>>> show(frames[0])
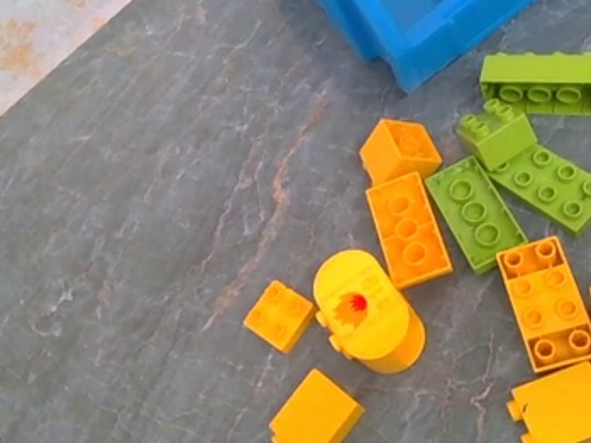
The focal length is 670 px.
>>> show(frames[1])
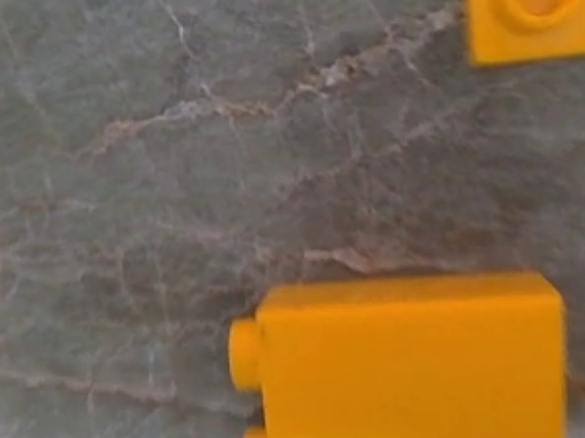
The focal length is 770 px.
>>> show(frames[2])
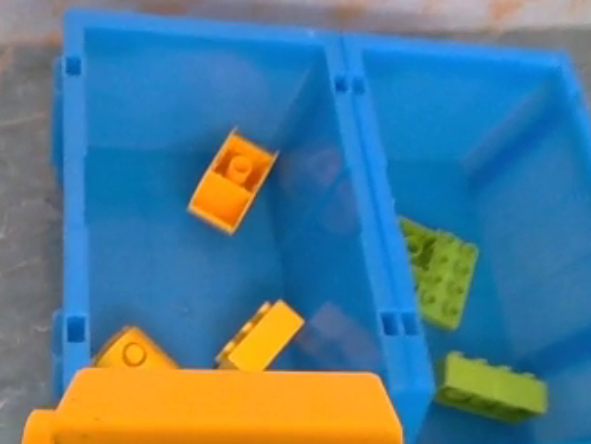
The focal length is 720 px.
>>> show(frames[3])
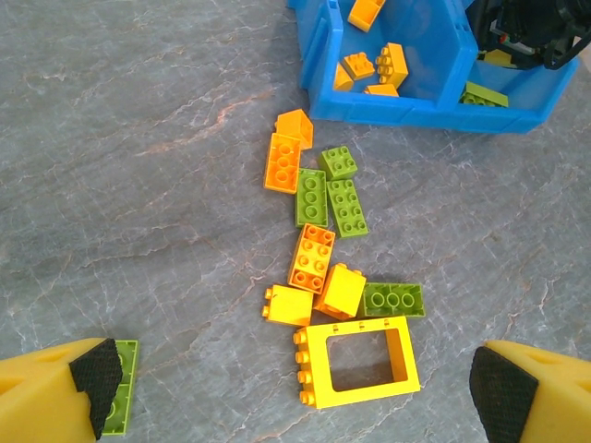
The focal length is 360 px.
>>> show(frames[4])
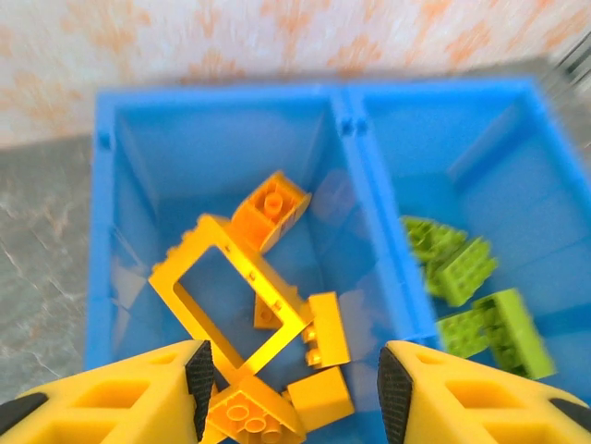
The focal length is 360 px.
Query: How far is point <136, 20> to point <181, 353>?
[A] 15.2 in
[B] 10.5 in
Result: B
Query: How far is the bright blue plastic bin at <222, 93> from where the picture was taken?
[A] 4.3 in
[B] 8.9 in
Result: B
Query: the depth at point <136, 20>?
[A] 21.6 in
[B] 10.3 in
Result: B
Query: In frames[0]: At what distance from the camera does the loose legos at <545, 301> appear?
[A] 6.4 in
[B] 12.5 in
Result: B
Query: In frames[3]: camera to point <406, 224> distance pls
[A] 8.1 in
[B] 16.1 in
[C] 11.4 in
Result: B
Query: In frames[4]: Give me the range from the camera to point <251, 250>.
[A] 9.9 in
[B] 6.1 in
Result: A
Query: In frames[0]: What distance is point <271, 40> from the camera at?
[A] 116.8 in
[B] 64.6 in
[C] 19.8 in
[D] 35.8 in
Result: C
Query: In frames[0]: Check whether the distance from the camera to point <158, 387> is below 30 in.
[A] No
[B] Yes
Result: B
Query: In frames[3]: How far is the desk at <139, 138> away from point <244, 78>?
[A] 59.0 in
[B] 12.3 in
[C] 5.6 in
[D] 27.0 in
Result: C
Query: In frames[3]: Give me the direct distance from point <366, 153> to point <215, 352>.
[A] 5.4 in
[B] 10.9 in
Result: B
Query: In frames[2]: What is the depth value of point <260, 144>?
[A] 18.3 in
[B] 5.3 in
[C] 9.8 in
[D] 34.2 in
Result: A
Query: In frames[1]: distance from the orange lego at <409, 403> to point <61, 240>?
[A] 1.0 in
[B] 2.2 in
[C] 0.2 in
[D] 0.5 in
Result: B
